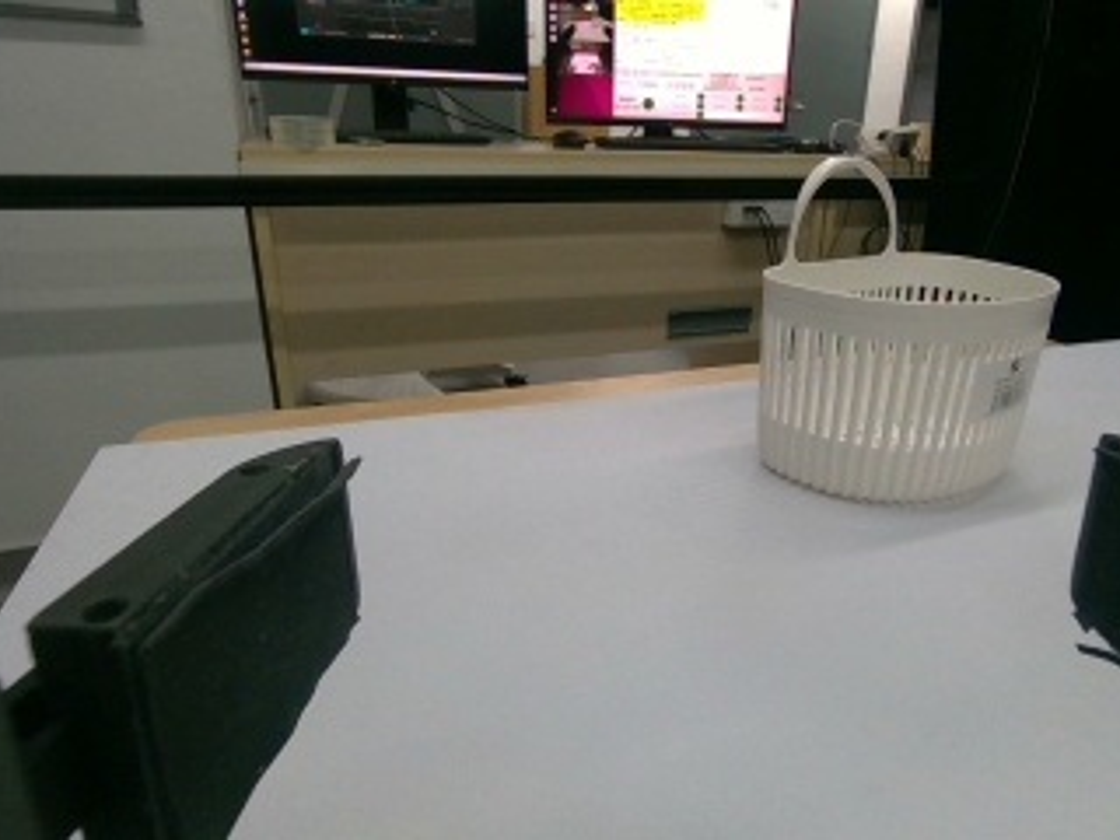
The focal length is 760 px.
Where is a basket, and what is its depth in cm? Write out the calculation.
Pixel: (904, 334)
Edges: (763, 303), (1030, 378)
Apparent size = √((1030 - 763)² + (378 - 303)²) = 277 px
Real size ≈ 13.2 cm
Distance from the camera = focal length · real size / apparent size = 760 · 13.2 / 277 = 36.2 cm
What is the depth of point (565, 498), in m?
0.367
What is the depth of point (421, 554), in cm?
31.6
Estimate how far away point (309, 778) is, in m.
0.207
